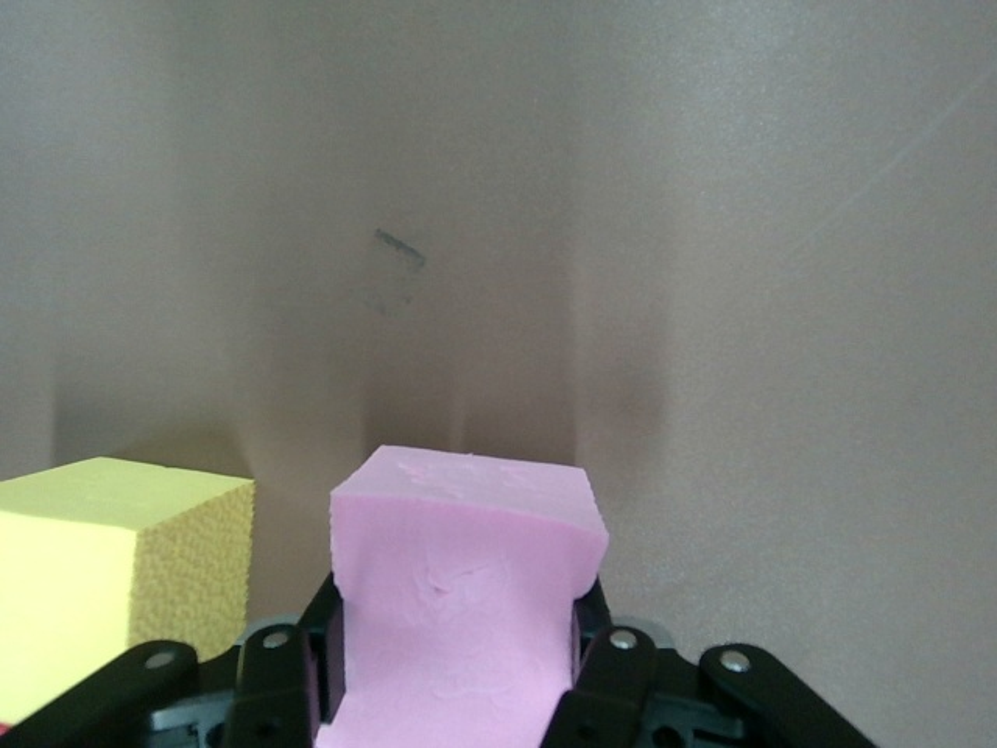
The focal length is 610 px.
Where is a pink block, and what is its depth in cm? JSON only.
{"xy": [465, 553], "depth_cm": 12.9}
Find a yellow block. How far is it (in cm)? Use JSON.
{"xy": [126, 553], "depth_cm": 15.6}
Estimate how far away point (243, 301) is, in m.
0.210
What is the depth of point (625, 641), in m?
0.115
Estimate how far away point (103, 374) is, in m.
0.220
